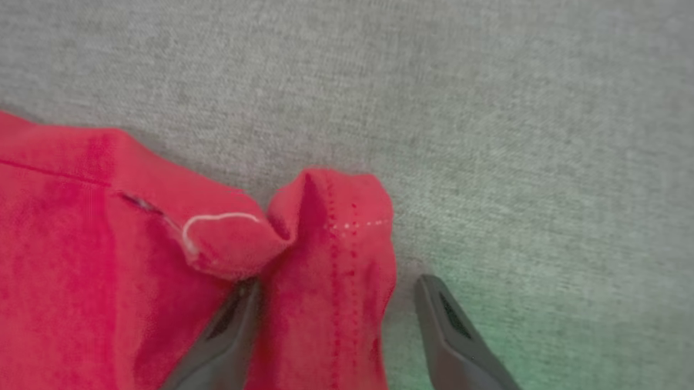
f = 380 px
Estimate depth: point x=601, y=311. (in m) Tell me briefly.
0.106 m.
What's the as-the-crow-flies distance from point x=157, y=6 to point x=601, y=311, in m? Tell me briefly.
About 0.163 m, straight-line.
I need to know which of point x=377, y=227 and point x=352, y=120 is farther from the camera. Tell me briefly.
I think point x=352, y=120.
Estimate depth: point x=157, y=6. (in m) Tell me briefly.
Approximately 0.122 m.
